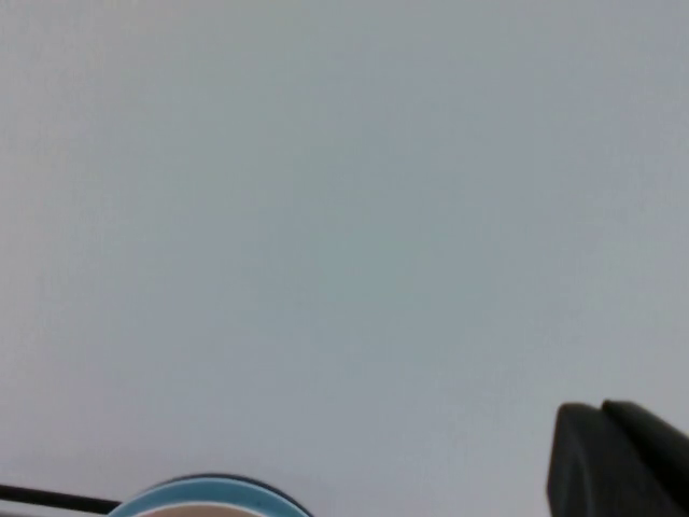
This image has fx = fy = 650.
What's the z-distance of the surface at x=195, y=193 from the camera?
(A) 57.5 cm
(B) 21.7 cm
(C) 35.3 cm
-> (C) 35.3 cm
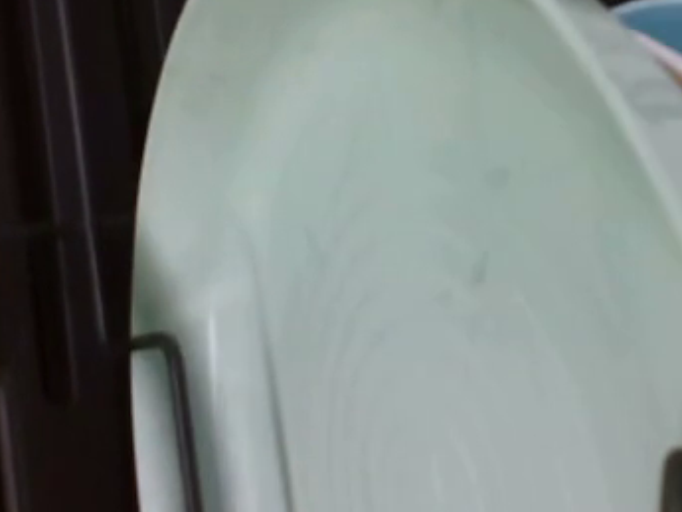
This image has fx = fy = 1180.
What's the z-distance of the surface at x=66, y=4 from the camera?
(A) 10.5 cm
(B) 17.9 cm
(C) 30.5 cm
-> (C) 30.5 cm
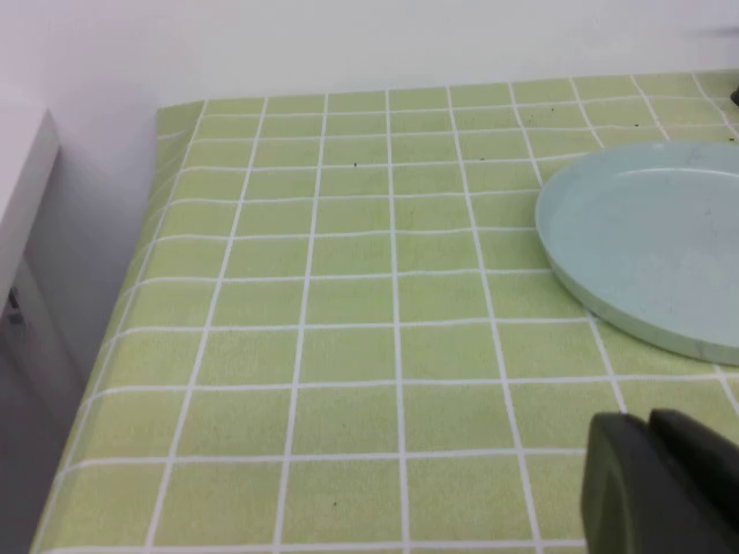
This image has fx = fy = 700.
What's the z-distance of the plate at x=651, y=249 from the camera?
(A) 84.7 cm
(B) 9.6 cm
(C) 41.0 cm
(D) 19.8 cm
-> (C) 41.0 cm
